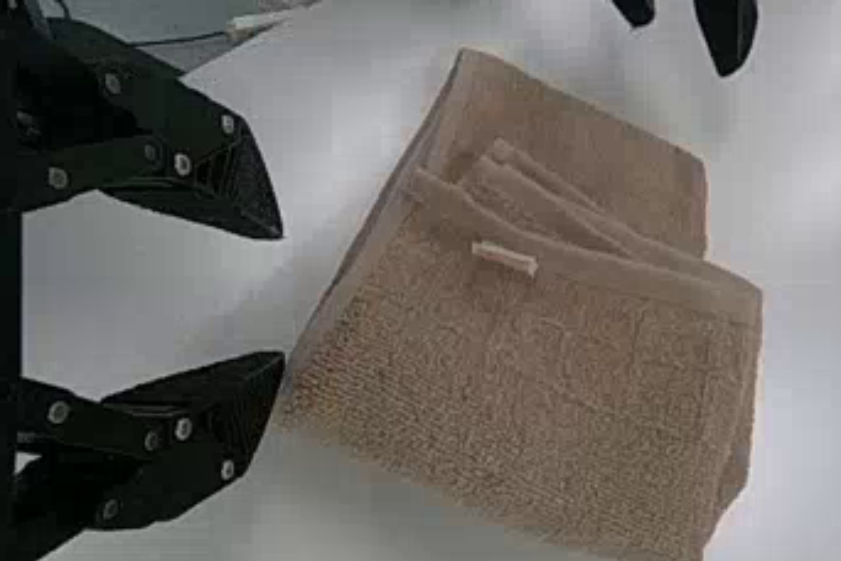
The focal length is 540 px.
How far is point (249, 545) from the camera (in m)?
0.186
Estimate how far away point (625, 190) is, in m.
0.310
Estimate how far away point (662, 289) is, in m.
0.263
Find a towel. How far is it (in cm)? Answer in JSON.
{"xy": [522, 360], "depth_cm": 23.0}
